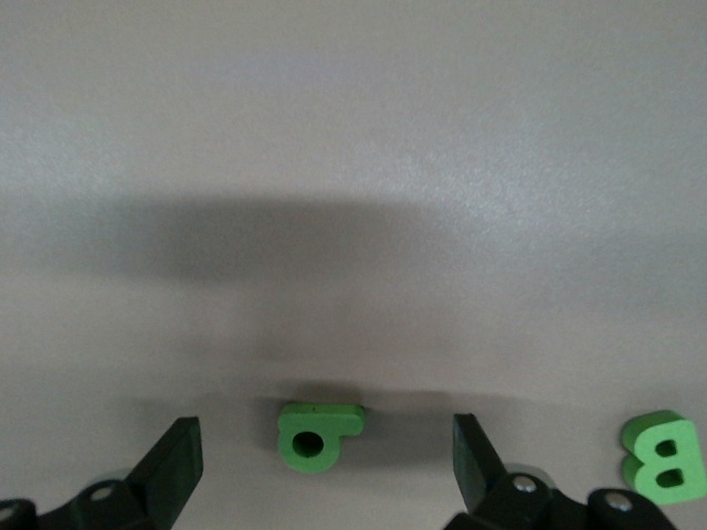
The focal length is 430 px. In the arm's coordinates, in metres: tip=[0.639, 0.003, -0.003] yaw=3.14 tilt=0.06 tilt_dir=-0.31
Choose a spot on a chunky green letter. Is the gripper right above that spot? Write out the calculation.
Chunky green letter: pixel (664, 468)
Going straight down, the gripper lands at: (327, 422)
Error right in the picture ≈ 0.124 m
Error up in the picture ≈ -0.015 m
Picture right, in the arm's axes = (cos(yaw), sin(yaw)) = (cos(3.14), sin(3.14)) = (-1.000, 0.002)
Picture up, in the arm's axes = (-sin(yaw), cos(yaw)) = (-0.002, -1.000)
Move = error right * picture right + error up * picture up = 0.124 * (-1.000, 0.002) + (-0.015) * (-0.002, -1.000) = (-0.124, 0.015) m
New position = tip + move = (0.639, 0.003) + (-0.124, 0.015) = (0.515, 0.018) m
Distance to move = sqrt((-0.124)^2 + 0.015^2) = 0.125 m
Lined up (within 0.02 m)? 0.125 >= 0.02, so no
